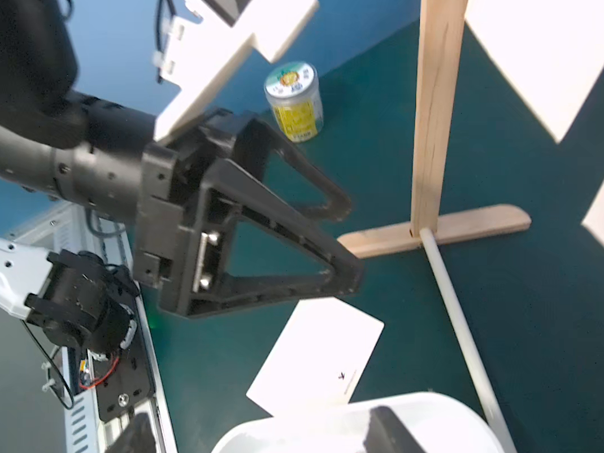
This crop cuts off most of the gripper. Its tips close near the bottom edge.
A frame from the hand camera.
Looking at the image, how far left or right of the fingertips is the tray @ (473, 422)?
17.9 cm to the right, roughly.
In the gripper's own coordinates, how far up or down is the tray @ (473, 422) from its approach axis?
It's 18.9 cm down.
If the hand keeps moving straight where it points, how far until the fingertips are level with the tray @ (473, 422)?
About 14.8 cm along the axis.
